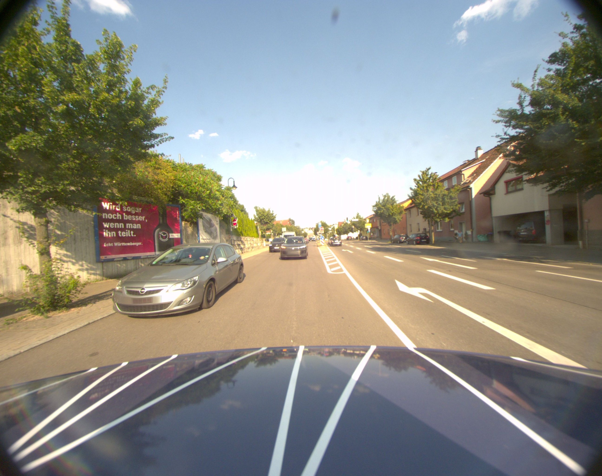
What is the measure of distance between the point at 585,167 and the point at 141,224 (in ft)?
64.5

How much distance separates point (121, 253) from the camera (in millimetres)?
9281

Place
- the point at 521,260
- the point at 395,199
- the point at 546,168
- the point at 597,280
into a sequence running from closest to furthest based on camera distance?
the point at 597,280 → the point at 546,168 → the point at 521,260 → the point at 395,199

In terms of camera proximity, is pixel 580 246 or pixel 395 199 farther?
pixel 395 199

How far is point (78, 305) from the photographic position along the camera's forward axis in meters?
5.57

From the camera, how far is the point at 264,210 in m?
38.4

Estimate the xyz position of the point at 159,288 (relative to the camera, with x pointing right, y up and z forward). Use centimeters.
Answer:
(-275, -91, 406)

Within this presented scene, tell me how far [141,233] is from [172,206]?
117 inches

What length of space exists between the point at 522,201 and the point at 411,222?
22137 mm

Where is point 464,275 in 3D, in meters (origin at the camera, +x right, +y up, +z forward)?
(6.32, -1.37, 8.22)

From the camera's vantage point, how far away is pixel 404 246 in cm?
2921

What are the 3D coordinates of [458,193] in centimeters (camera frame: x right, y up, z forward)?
(1570, 474, 2123)

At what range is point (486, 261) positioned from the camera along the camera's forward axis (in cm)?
1210

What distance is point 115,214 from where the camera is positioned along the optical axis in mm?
9138

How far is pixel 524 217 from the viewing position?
18.8 meters

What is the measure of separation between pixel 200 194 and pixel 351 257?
11.0 m

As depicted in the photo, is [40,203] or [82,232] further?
[82,232]

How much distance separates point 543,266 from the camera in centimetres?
976

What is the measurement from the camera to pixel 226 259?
6497mm

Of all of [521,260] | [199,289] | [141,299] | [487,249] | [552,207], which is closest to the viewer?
[141,299]

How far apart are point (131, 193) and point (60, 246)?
5.14 m

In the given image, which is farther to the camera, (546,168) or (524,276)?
(546,168)

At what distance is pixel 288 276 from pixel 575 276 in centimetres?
1048
